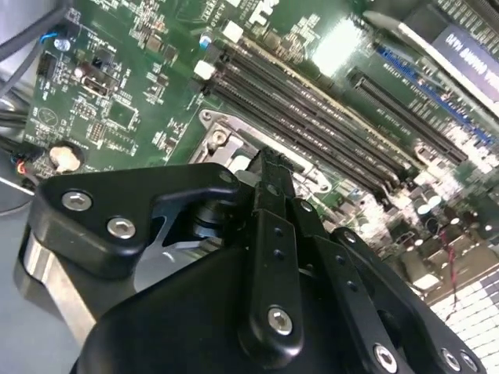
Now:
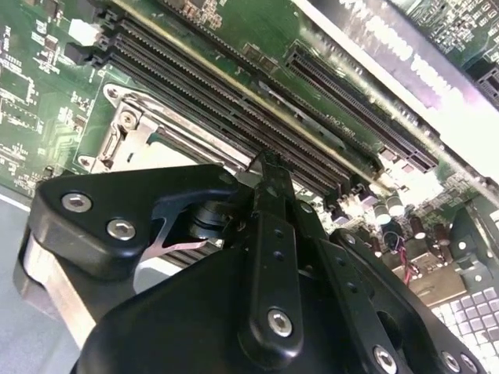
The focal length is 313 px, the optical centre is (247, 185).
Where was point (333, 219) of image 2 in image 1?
[386, 211]
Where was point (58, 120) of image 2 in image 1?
[152, 143]
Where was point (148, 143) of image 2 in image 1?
[233, 157]
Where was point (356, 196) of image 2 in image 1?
[404, 189]
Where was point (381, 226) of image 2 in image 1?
[421, 216]
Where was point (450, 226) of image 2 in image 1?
[475, 213]
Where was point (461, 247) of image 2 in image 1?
[487, 229]
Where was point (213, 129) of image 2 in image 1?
[286, 143]
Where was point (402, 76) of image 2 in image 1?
[479, 84]
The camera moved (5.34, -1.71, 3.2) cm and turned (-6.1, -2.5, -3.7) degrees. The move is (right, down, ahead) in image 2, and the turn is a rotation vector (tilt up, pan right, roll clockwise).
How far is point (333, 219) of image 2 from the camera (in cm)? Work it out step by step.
Match in image 1: (386, 211)
Lens distortion: small
Corrected for the turn = (386, 211) rotated by (6.1, 2.5, 3.7) degrees = (401, 187)
Parallax in x = 401 - 333 = 68 px
Pixels from centre = 401 - 247 = 154 px
Depth = (focal length * move right - pixels from centre * move ahead) / parallax = (313 * 5.34 - 154 * 3.2) / 68 = (1671.42 - 492.8) / 68 = 1178.62 / 68 = 17.3 cm
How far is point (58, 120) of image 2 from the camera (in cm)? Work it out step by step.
Match in image 1: (152, 143)
Lens distortion: small
Corrected for the turn = (152, 143) rotated by (6.1, 2.5, 3.7) degrees = (169, 103)
Parallax in x = 169 - 58 = 111 px
Pixels from centre = 169 - 247 = -78 px
Depth = (focal length * move right - pixels from centre * move ahead) / parallax = (313 * 5.34 - (-78) * 3.2) / 111 = (1671.42 - (-249.6)) / 111 = 1921.02 / 111 = 17.3 cm
